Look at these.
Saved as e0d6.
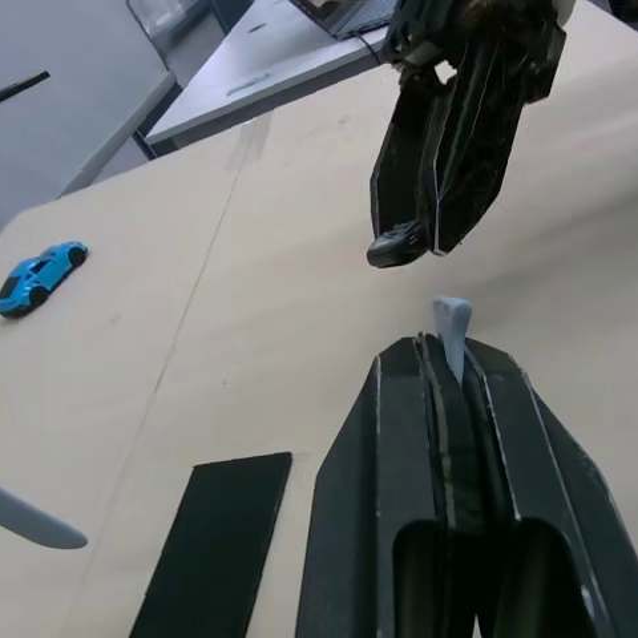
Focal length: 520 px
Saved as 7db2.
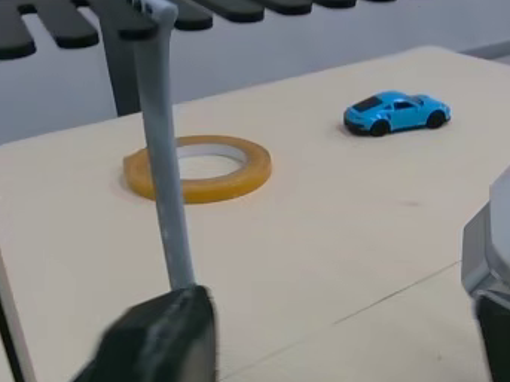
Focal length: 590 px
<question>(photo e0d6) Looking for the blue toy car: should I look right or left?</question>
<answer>Left</answer>
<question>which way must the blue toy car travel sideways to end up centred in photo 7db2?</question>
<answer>Left</answer>
